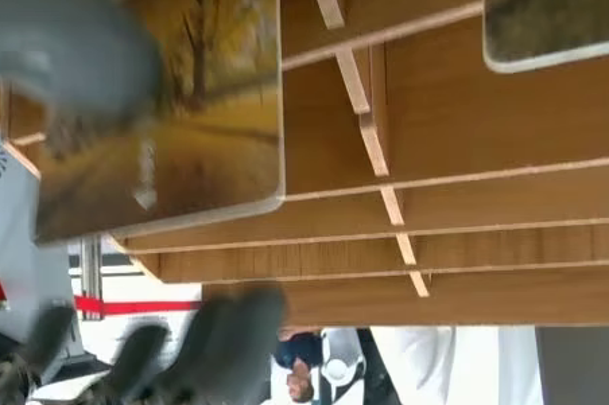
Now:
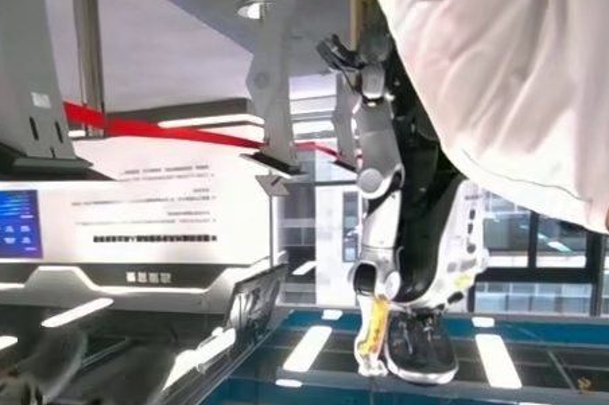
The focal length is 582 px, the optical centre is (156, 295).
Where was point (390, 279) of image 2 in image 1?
out of view
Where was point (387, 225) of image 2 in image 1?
out of view
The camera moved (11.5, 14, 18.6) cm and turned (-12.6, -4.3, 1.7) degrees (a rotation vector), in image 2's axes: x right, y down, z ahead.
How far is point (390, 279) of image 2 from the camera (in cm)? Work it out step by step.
Match in image 1: out of view, so can't triangulate
Depth: about 172.5 cm
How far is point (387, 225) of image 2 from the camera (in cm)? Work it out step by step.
Match in image 1: out of view, so can't triangulate
Depth: about 169.1 cm
